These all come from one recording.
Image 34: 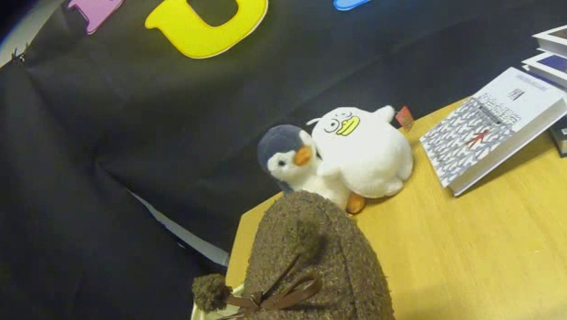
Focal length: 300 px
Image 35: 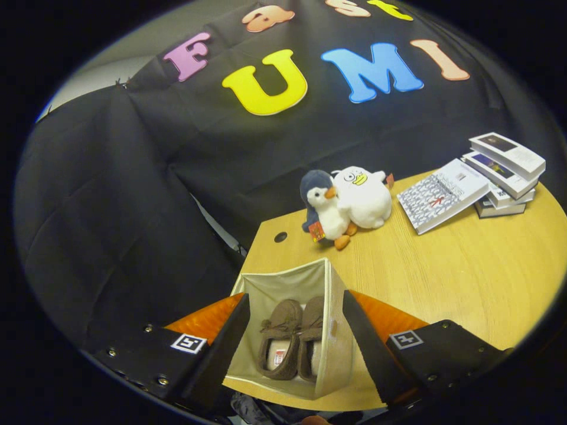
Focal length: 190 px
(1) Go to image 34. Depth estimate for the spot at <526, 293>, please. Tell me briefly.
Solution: Somewhere near 0.218 meters.
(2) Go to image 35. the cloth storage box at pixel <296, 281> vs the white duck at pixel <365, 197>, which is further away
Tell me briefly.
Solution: The white duck sits farther back.
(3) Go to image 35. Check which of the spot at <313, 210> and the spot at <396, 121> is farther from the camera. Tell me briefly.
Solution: The spot at <396, 121> is further.
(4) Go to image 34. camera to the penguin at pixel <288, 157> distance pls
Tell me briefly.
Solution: I'd estimate 0.488 meters.
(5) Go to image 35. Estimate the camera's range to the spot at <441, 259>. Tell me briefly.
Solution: It's roughly 0.308 meters from the lens.
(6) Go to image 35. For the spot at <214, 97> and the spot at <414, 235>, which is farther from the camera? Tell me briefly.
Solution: I think the spot at <214, 97>.
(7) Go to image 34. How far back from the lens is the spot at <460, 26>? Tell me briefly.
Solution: It's about 0.604 meters away.
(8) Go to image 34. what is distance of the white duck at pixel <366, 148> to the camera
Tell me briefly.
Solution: It's 0.480 meters away.
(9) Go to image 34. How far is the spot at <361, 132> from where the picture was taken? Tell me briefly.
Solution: Somewhere near 0.494 meters.
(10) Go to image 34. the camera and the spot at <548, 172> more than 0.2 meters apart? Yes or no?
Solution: yes
